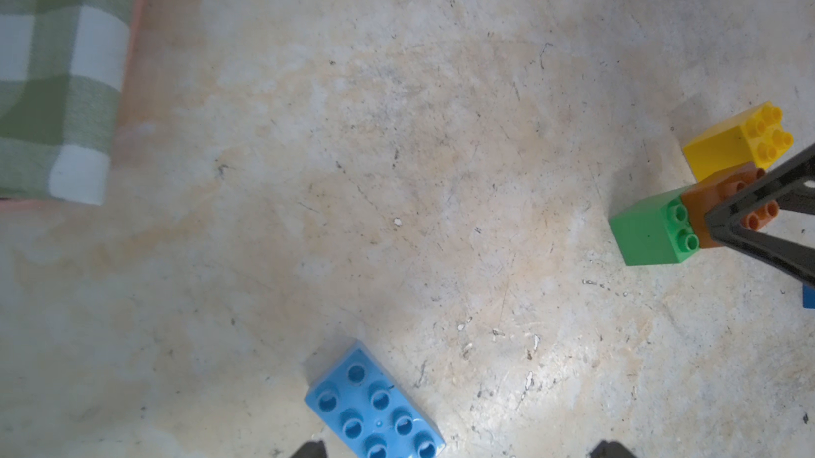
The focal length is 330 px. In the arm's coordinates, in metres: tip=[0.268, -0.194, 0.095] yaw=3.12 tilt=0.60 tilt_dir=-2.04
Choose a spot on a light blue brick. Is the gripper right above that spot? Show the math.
Light blue brick: at (375, 421)
Going straight down, the gripper lands at: (405, 374)
Gap right in the picture ≈ -0.017 m
Gap up in the picture ≈ -0.015 m
Picture right, in the arm's axes = (cos(yaw), sin(yaw)) = (cos(3.12), sin(3.12)) = (-1.000, 0.022)
Picture up, in the arm's axes = (-sin(yaw), cos(yaw)) = (-0.022, -1.000)
Move = gap right × picture right + gap up × picture up = -0.017 × (-1.000, 0.022) + (-0.015) × (-0.022, -1.000) = (0.017, 0.015) m
Goal = tip + move = (0.268, -0.194) + (0.017, 0.015) = (0.285, -0.179) m
Length of the move = √(0.017² + 0.015²) = 0.023 m
Lined up (within 0.02 m)? 0.023 ≥ 0.02, so no
